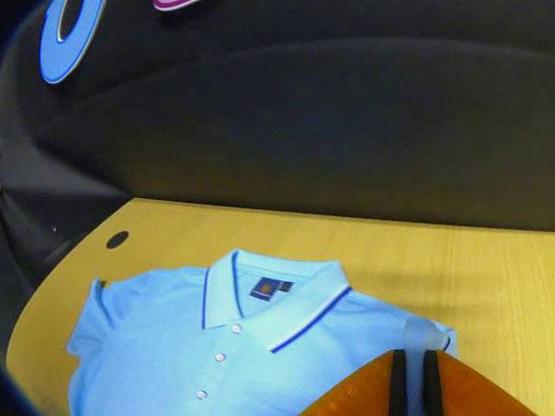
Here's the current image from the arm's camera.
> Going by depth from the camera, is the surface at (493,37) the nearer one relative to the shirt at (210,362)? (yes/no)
Yes.
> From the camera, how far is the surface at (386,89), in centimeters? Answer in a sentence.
The distance from the camera to the surface at (386,89) is 21.8cm.
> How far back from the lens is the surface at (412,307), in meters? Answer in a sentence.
The range from the camera to the surface at (412,307) is 0.240m.
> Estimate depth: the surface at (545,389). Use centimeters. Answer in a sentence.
The range from the camera to the surface at (545,389) is 11.7cm.
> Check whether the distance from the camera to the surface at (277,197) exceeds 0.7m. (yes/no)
No.
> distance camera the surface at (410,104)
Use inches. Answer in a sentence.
The depth of the surface at (410,104) is 8.6in.
